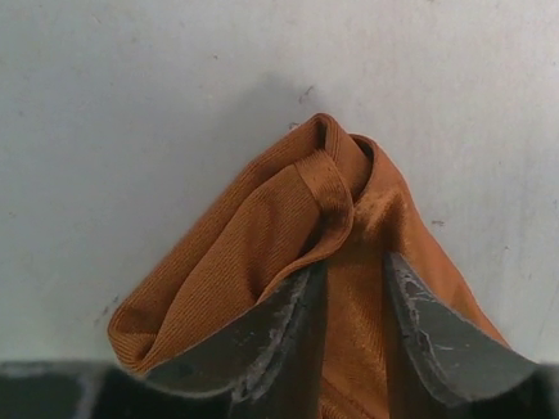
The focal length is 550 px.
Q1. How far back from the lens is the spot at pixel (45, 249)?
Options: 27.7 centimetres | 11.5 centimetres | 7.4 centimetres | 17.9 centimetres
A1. 11.5 centimetres

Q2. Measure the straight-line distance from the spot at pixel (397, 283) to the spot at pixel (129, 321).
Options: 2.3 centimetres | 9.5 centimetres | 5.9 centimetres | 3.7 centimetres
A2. 5.9 centimetres

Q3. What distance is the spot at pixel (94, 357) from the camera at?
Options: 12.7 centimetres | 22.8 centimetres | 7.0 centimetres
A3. 12.7 centimetres

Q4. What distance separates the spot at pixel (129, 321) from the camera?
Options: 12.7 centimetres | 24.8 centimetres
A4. 12.7 centimetres

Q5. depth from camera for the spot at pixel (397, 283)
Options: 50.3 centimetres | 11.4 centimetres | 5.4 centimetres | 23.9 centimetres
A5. 11.4 centimetres

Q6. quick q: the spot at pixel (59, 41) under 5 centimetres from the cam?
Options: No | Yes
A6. No

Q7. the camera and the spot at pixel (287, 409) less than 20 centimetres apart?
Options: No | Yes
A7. Yes

